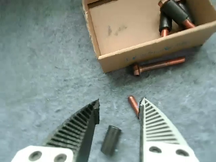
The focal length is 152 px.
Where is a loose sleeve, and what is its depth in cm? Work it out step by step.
Position in the image: (111, 140)
Edge pixels: (105, 154), (115, 127)
Apparent span = √((115 − 105)² + (154 − 127)²) = 29 px
Real span ≈ 3.4 cm
Depth = focal length × real span ÷ apparent span = 152 × 3.4 ÷ 29 = 17.8 cm
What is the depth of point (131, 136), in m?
0.20
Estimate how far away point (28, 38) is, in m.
0.28
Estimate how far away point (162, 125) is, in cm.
9.5
